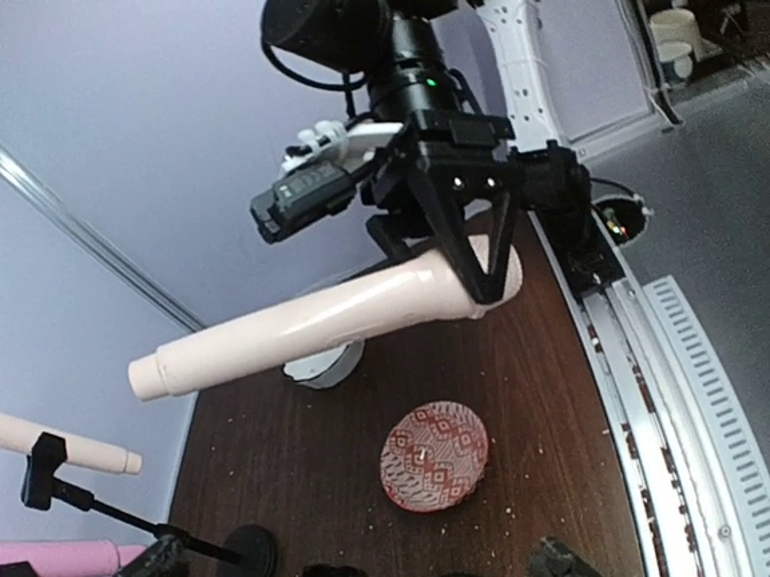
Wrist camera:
Prompt: Viewed in portrait after an anticlockwise quarter-turn, does the pink microphone located at x=79, y=560 lie toward the top or bottom?
Response: bottom

Prompt: If the aim is to nudge the cream microphone located at x=420, y=290 so it ends up nearer the pink microphone located at x=79, y=560, should the gripper contact the cream microphone located at x=420, y=290 on its left or right side from the camera's perspective?
Response: right

